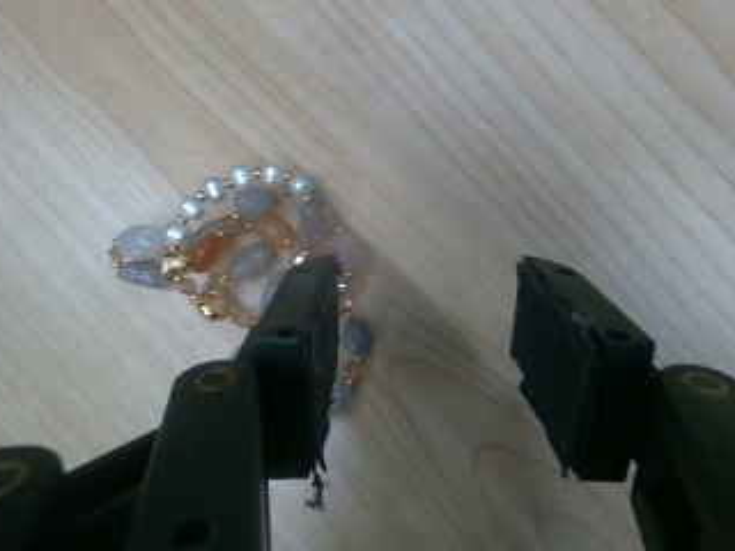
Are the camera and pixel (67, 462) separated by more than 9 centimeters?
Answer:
yes
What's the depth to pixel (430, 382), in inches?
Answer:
4.9 inches
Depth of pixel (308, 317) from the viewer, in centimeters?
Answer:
7.8 centimeters
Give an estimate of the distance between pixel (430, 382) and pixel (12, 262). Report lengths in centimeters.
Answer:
11.2 centimeters
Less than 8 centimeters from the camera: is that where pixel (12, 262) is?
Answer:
no
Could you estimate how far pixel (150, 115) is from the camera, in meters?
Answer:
0.131 meters
